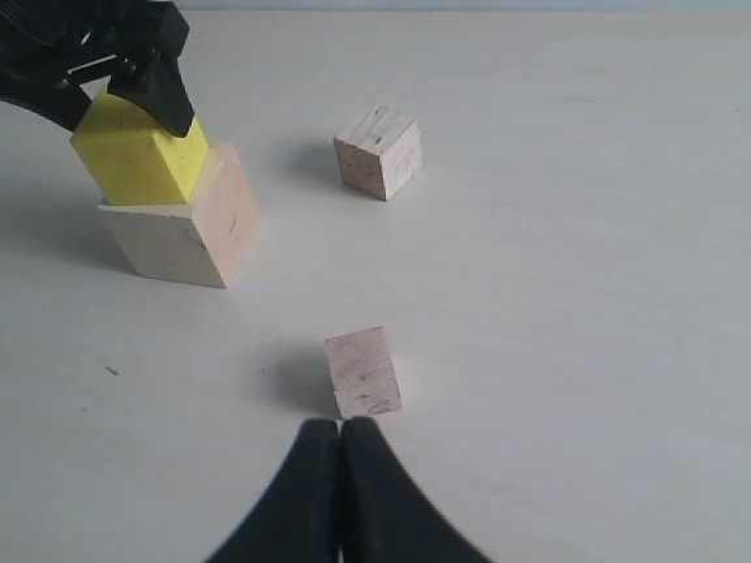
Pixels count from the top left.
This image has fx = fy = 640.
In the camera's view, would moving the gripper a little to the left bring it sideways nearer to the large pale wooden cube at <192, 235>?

yes

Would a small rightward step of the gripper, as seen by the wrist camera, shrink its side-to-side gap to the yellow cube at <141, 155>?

no

